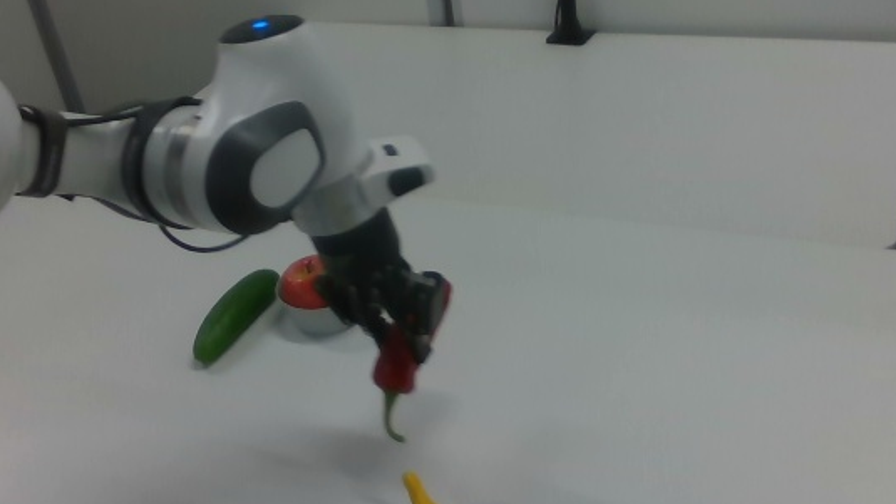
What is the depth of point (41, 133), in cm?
73.4
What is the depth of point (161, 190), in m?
0.766
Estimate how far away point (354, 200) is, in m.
0.844
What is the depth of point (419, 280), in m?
0.904
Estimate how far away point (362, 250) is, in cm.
87.5
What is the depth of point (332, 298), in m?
0.967
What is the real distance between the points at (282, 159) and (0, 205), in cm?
21.2
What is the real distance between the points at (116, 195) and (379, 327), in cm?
29.3
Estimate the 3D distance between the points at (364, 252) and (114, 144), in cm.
22.4
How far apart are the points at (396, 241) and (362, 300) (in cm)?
7.5
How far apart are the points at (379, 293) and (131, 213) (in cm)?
22.8
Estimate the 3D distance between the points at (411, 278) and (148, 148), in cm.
26.0
